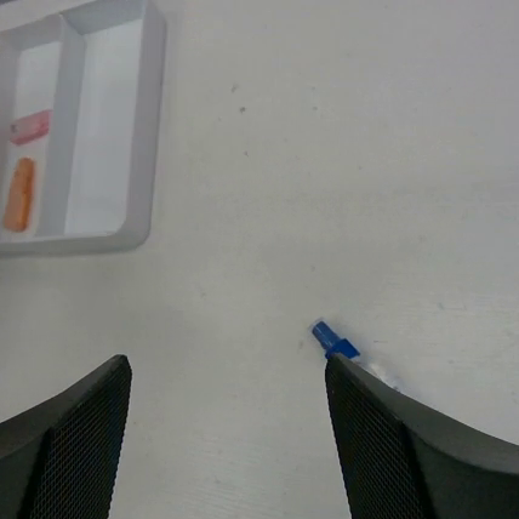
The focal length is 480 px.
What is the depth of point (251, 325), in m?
0.414
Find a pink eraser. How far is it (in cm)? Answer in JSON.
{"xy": [33, 126], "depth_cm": 54.5}
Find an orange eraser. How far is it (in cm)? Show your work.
Location: (22, 184)
Opposite edges: (13, 231), (28, 158)
Apparent size = √((28 - 13)² + (231 - 158)²) = 75 px
Real size ≈ 8.6 cm
Depth = focal length × real size / apparent size = 480 × 8.6 / 75 = 55.0 cm
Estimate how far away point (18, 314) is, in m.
0.516
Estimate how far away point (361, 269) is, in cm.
38.7
